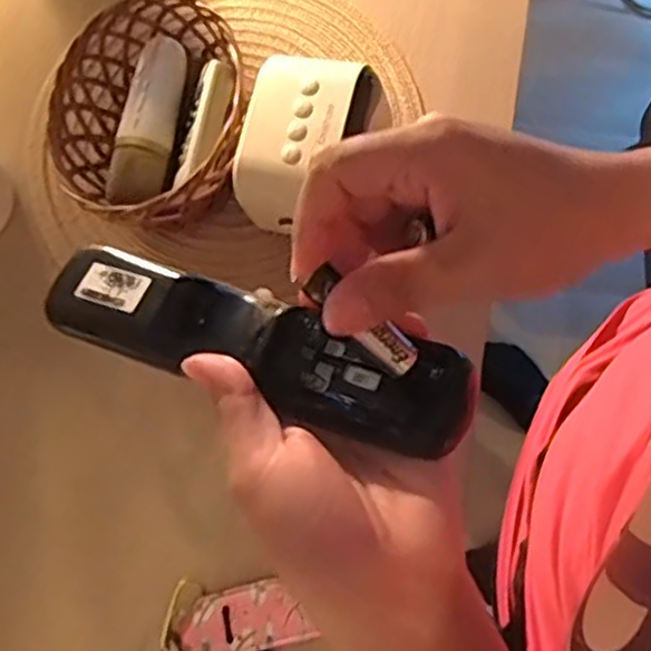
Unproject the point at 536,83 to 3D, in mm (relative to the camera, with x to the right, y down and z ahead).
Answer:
(382, -434, 1314)

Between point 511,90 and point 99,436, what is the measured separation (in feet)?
1.264

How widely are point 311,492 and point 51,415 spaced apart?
35.9 cm

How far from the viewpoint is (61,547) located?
1.822 feet

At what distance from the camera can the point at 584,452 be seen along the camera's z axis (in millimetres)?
351

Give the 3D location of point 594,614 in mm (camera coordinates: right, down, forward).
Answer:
(85, 90, 231)

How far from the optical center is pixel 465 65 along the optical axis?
586 millimetres

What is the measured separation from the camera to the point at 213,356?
0.295 metres

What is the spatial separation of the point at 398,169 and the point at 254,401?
3.84 inches

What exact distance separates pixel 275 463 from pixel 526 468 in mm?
220

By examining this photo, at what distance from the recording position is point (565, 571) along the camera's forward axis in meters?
0.328

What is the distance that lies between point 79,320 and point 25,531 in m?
0.275

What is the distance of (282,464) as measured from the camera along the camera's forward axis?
0.866 ft

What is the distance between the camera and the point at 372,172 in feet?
0.818

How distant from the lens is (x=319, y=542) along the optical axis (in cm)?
25.8

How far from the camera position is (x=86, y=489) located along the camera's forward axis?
0.562m

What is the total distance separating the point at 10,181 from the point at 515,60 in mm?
378

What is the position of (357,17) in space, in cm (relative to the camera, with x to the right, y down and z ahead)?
(2.8, -24.0, 59.2)
